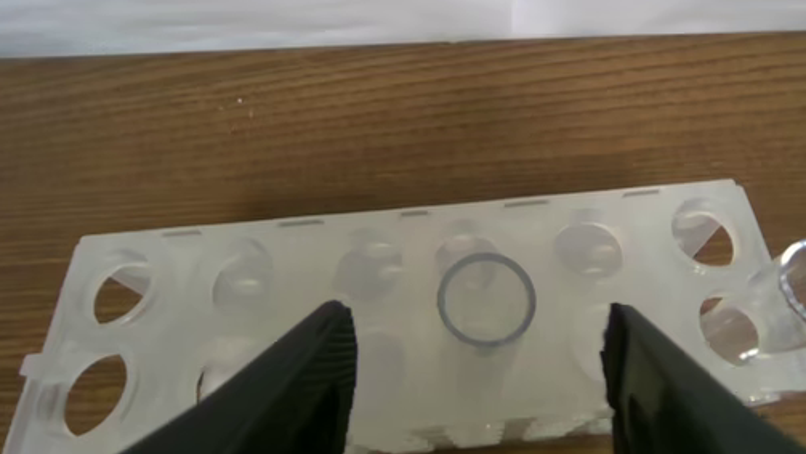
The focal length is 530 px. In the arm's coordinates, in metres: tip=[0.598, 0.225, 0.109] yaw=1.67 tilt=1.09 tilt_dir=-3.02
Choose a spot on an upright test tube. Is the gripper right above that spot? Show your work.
Upright test tube: at (487, 300)
Going straight down, the gripper lands at: (481, 374)
Error right in the picture ≈ 0.002 m
Error up in the picture ≈ 0.018 m
Picture right, in the arm's axes = (cos(yaw), sin(yaw)) = (cos(1.67), sin(1.67)) = (-0.099, 0.995)
Picture up, in the arm's axes = (-sin(yaw), cos(yaw)) = (-0.995, -0.099)
Move = error right × picture right + error up × picture up = 0.002 × (-0.099, 0.995) + 0.018 × (-0.995, -0.099) = (-0.018, 0.000) m
New position = tip + move = (0.598, 0.225) + (-0.018, 0.000) = (0.580, 0.225) m
Length of the move = √((-0.018)² + 0.000²) = 0.018 m
Lined up (within 0.02 m)? 0.018 < 0.02, so yes
